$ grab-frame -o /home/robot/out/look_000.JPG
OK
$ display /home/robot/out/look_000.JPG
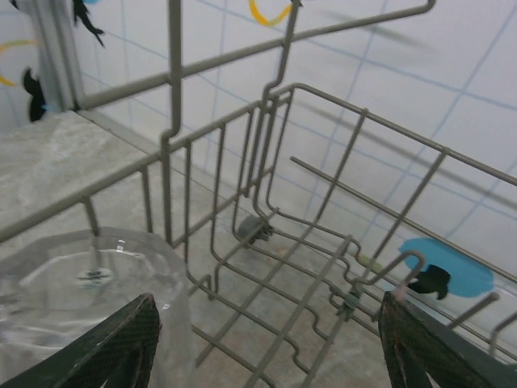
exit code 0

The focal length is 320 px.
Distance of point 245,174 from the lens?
Maybe 405 mm.

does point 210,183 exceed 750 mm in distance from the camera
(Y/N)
N

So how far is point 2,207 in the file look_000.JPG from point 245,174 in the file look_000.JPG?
I'd say 259 mm.

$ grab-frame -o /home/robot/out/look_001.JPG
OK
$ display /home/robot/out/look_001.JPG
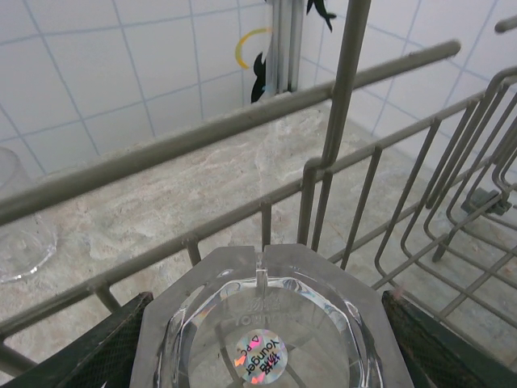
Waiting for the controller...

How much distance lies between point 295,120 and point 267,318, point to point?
Around 389 mm.

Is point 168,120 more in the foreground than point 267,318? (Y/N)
N

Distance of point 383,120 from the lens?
Roughly 429 mm.

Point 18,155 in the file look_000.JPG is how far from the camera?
Somewhere near 373 mm.

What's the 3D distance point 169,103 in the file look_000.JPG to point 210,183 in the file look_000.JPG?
About 117 mm, straight-line.

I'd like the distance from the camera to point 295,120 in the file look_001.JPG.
Approximately 450 mm.

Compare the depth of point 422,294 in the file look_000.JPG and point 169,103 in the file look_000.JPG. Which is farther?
It would be point 169,103 in the file look_000.JPG.

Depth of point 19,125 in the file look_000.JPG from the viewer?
Estimated at 471 mm.

